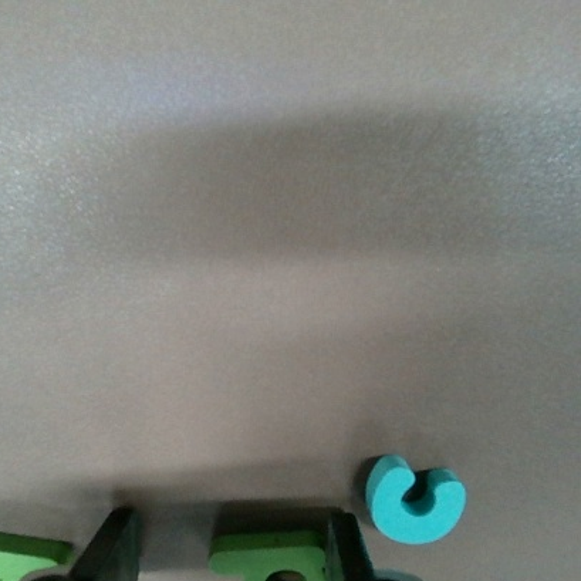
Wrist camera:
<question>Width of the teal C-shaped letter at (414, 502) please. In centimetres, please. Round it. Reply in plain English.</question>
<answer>To grasp the teal C-shaped letter at (414, 502), the gripper must open about 3 centimetres.</answer>
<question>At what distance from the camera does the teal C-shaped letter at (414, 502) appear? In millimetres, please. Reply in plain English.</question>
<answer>Looking through the camera, the teal C-shaped letter at (414, 502) is about 152 millimetres away.</answer>
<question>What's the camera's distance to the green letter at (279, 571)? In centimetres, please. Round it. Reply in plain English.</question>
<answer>The z-distance from the camera to the green letter at (279, 571) is 16 centimetres.</answer>
